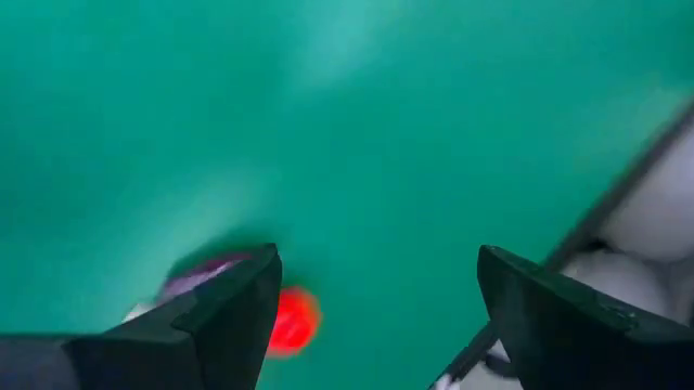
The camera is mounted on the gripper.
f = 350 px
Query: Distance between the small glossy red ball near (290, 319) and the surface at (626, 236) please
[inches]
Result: 9.3in.
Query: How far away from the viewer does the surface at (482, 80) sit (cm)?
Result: 18.6cm.
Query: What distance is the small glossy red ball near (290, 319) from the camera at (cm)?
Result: 18.2cm.
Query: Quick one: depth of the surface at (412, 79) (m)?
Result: 0.178m.
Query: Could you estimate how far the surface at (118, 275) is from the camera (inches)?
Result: 7.1in.
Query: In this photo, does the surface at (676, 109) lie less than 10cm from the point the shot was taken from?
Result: Nope.
